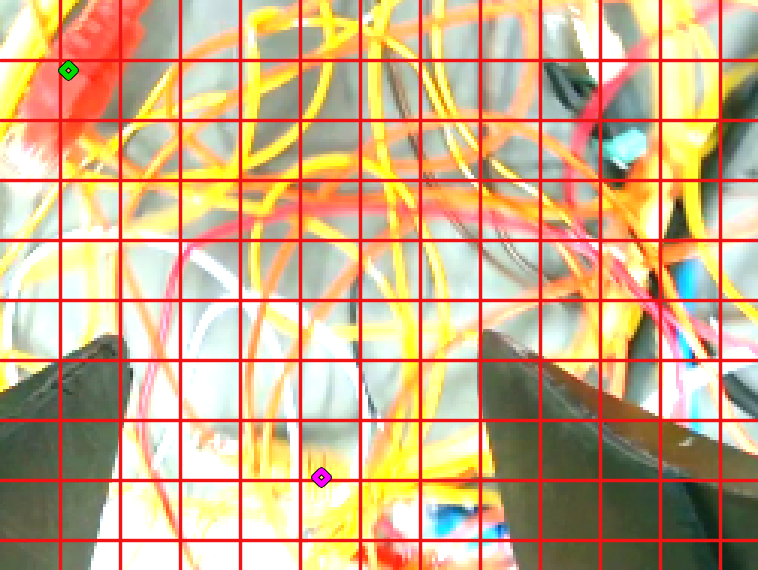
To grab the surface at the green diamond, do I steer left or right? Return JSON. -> {"answer": "left"}
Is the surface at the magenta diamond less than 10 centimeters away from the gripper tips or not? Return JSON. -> {"answer": true}
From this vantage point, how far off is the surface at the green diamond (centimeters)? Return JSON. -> {"answer_cm": 13.2}
